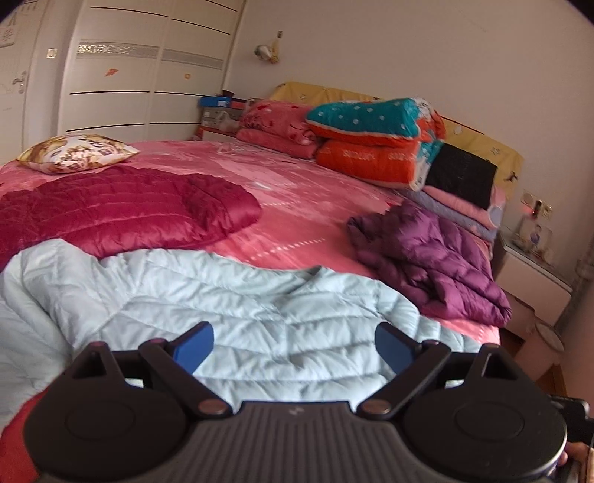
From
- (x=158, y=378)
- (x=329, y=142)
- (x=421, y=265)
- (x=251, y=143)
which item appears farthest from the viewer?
(x=251, y=143)

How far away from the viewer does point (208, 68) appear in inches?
80.41

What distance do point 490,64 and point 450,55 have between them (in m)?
0.276

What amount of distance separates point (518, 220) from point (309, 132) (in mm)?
1354

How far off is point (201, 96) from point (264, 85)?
2.039ft

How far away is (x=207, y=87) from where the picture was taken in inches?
84.50

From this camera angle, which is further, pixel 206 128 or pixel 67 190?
pixel 206 128

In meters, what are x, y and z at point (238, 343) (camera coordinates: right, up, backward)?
(-0.053, -0.078, -0.255)

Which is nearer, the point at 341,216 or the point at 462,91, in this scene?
the point at 341,216

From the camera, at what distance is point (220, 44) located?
1971 millimetres

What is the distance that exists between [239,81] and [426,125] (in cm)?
185.5

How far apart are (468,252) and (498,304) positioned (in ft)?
0.494

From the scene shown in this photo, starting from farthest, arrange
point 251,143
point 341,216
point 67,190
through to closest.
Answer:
point 251,143 → point 341,216 → point 67,190

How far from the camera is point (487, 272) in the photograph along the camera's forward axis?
20.35 inches

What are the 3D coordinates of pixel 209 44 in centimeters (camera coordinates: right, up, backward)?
(-78.1, 200.8, -189.4)

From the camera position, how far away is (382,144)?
114.8cm

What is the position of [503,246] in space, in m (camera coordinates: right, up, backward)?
(1.083, 0.079, -1.133)

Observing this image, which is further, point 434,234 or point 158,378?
point 434,234

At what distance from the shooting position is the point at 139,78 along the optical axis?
160.8 centimetres

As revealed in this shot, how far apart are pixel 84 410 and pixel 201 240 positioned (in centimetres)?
37.3

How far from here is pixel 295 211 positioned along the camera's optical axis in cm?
70.6

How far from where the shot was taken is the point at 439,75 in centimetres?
129.0

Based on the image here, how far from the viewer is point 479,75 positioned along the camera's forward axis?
1130mm
